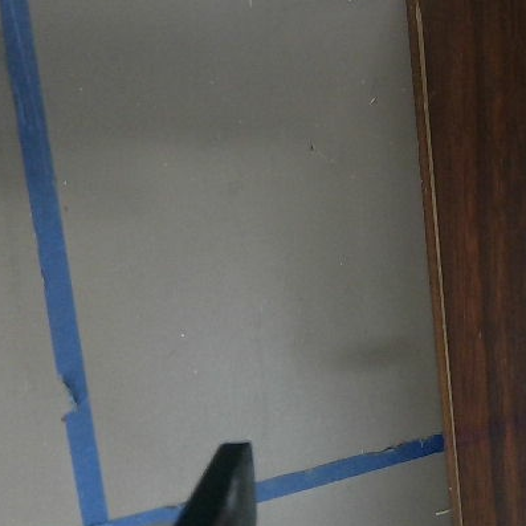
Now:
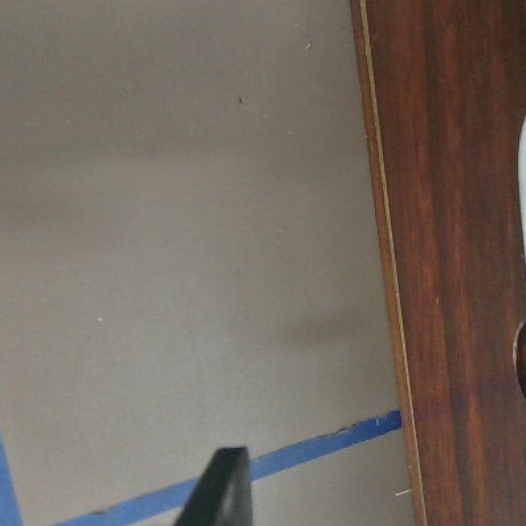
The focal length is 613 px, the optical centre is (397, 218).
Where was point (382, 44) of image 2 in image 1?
[438, 101]
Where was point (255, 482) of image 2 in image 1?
[305, 491]
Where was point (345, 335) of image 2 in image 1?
[395, 361]
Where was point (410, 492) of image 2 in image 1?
[450, 512]
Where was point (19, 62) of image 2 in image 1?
[129, 114]
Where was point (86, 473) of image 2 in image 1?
[163, 471]
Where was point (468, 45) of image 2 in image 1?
[513, 111]
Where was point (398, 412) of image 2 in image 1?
[441, 436]
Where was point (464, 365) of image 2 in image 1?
[502, 395]
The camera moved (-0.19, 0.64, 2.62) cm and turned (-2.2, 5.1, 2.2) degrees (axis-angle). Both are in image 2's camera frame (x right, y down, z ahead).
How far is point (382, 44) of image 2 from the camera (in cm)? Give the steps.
In image 1: (438, 101)
Lens distortion: small
Corrected for the turn = (438, 101) rotated by (2.2, -5.1, -2.2) degrees = (378, 76)
Parallax in y = 76 − 44 = 32 px
Pixels from centre = 76 − 218 = -142 px
Depth = (focal length × move down − pixels from centre × move ahead) ÷ parallax = (613 × 0.64 − (-142) × 2.62) ÷ 32 = (392.32 − (-372.04)) ÷ 32 = 764.36 ÷ 32 = 23.9 cm
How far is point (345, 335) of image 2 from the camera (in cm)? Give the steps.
In image 1: (395, 361)
Lens distortion: small
Corrected for the turn = (395, 361) rotated by (2.2, -5.1, -2.2) degrees = (346, 338)
Parallax in y = 338 − 335 = 3 px, too small to triangulate
Depth ≈ 27.4 cm
